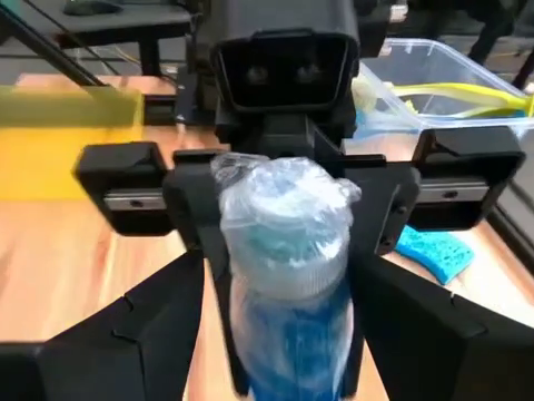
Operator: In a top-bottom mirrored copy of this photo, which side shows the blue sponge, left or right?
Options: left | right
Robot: right
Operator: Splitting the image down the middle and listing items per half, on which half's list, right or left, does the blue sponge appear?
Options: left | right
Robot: right
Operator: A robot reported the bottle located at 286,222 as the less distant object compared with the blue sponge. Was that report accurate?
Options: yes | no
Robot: yes
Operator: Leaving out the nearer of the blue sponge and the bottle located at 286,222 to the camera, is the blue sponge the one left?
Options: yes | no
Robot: yes
